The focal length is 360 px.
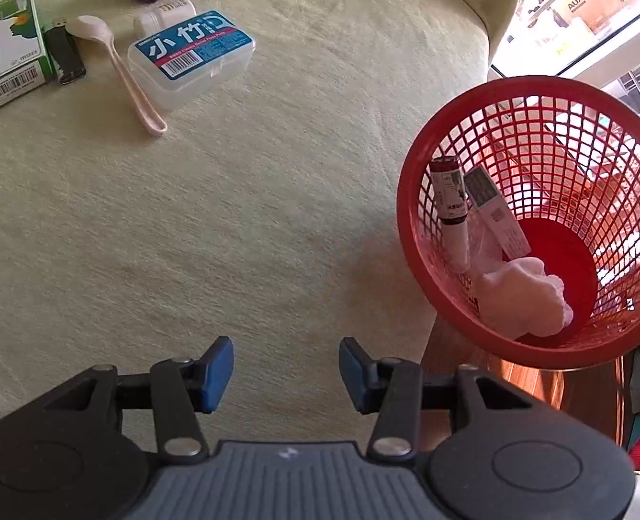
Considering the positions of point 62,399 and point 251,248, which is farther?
point 251,248

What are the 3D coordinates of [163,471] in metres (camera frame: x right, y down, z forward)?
(-0.027, 0.038, 0.052)

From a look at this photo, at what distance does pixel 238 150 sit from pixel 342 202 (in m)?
0.080

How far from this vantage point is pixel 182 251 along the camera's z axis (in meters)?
0.202

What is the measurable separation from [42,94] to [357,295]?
0.880ft

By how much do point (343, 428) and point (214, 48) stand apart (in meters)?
0.263

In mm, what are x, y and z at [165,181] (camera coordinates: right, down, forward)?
(-93, -48, 207)

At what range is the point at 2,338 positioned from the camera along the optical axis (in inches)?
5.81

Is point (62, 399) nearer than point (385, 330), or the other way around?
point (62, 399)

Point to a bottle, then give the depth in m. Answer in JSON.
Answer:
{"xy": [452, 206], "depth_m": 0.226}

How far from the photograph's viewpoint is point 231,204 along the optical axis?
22.0 cm

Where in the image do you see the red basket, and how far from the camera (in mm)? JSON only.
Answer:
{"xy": [412, 220], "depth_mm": 216}

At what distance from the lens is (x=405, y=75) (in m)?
0.321

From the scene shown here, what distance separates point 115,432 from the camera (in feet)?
0.190

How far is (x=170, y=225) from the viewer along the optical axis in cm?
20.2

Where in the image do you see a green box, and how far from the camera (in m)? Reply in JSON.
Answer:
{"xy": [11, 67], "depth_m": 0.150}

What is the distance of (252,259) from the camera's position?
0.218m

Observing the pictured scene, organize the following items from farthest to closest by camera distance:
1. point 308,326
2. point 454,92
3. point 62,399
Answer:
1. point 454,92
2. point 308,326
3. point 62,399

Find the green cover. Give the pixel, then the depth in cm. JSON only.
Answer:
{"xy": [249, 220], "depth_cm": 22.2}

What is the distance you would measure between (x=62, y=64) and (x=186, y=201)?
0.485 ft

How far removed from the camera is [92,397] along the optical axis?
0.232ft
